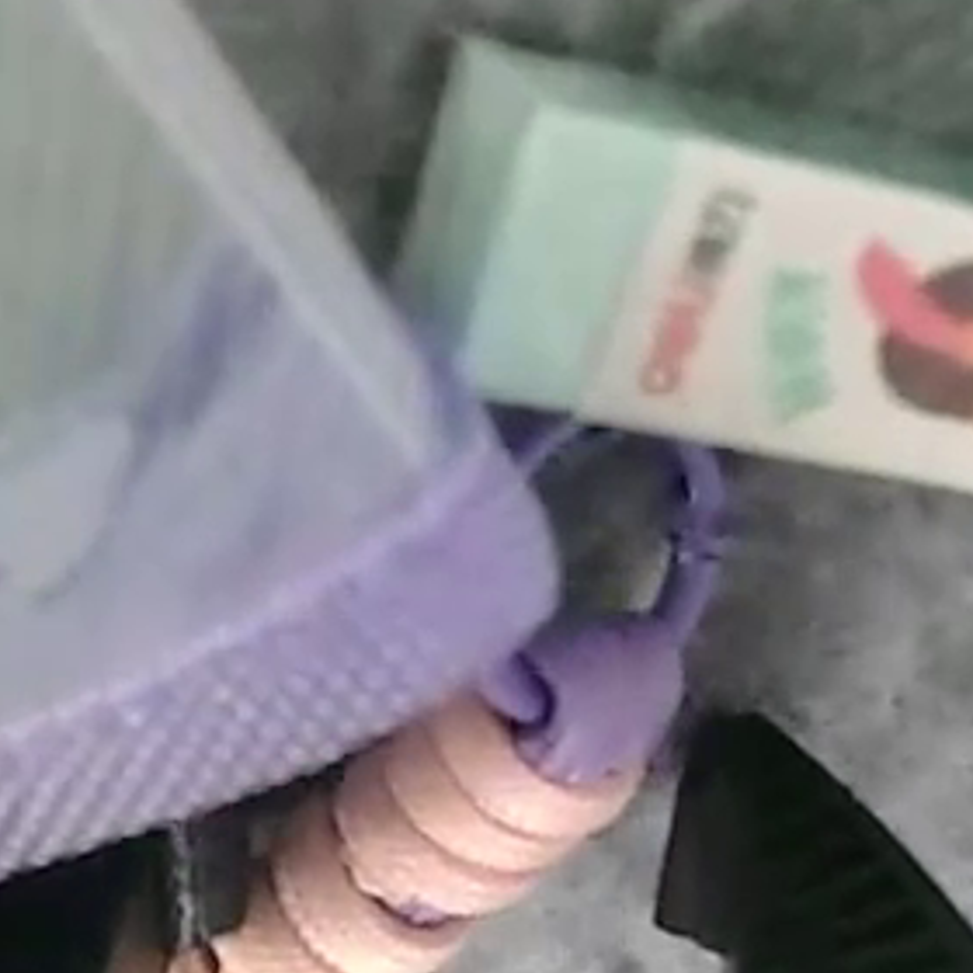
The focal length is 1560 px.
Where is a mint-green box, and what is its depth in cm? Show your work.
Location: (648, 258)
Edge pixels: (887, 475), (964, 165)
Apparent span = √((964 - 887)² + (475 - 165)²) = 319 px
True span ≈ 1.9 cm
Distance = focal length · true span / apparent span = 1560 · 1.9 / 319 = 9.3 cm
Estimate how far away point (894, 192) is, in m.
0.086
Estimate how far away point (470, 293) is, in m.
0.088
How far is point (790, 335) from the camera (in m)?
0.089
